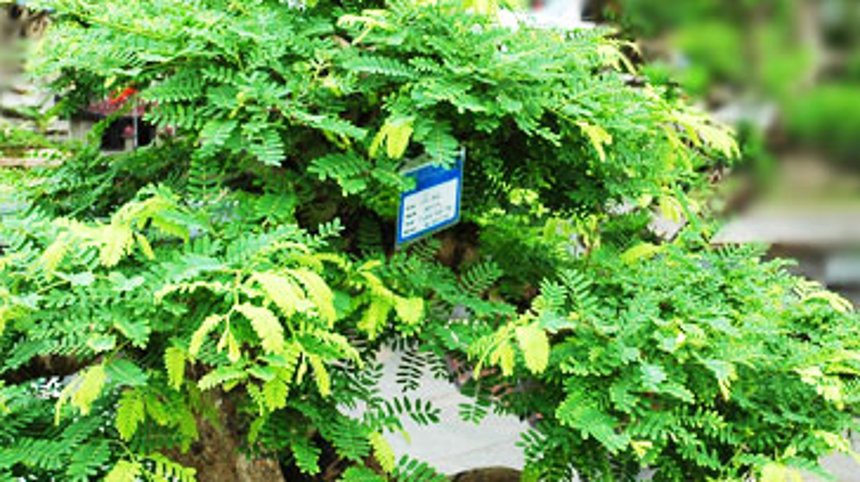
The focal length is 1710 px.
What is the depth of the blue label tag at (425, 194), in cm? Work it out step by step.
Edges: (464, 154), (399, 246)
Physical size ≈ 23.7 cm
Size in the image = √((464 - 399)² + (246 - 154)²) = 113 px
Depth = focal length · physical size / size in the image = 1710 · 23.7 / 113 = 358.6 cm
